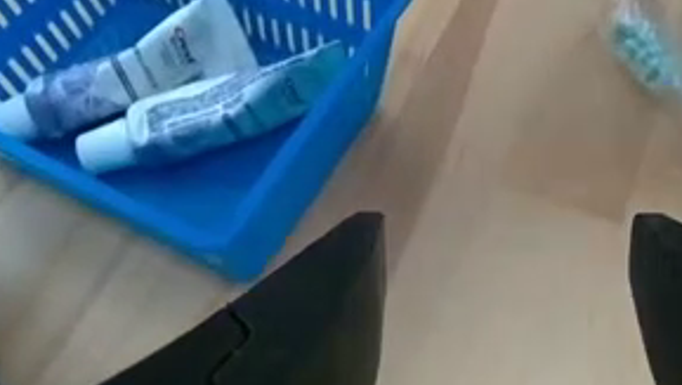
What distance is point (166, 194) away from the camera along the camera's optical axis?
28.6cm

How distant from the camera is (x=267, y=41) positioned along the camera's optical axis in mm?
309

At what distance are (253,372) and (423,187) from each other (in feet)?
0.695

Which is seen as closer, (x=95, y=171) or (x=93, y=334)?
(x=93, y=334)

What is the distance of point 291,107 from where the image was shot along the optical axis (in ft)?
0.921

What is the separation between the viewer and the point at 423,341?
24.6 centimetres

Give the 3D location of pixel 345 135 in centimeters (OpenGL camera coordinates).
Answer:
(0.2, 2.0, -27.3)

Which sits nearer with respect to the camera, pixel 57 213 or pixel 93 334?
pixel 93 334

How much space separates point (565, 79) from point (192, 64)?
5.71 inches

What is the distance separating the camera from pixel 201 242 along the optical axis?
0.694 ft

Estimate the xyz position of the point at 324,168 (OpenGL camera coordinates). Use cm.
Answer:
(-0.5, 0.9, -26.8)

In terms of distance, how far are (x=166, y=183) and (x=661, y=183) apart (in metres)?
0.179

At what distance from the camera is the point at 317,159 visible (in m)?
0.256

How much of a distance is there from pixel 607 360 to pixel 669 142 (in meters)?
0.088

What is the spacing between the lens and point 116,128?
28.3 centimetres

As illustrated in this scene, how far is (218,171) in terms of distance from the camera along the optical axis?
0.288m

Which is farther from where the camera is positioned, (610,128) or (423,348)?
(610,128)

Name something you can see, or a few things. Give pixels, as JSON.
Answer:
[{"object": "blue bin", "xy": [215, 206]}]
